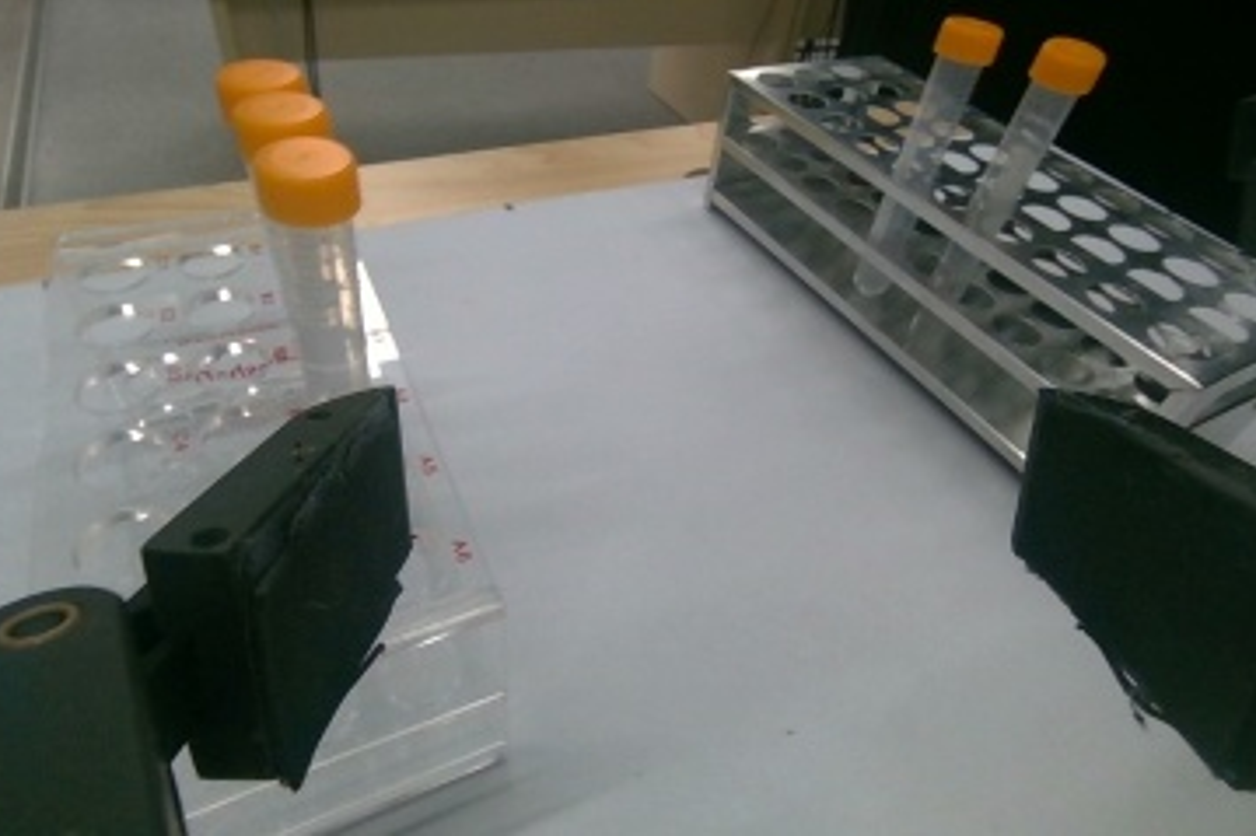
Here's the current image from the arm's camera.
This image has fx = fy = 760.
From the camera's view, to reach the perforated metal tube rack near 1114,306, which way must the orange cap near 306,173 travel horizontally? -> Right.
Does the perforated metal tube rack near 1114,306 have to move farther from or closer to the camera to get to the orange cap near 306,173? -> Closer.
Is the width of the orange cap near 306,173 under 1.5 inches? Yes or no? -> Yes.
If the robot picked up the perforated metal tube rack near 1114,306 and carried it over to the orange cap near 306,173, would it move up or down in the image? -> Up.
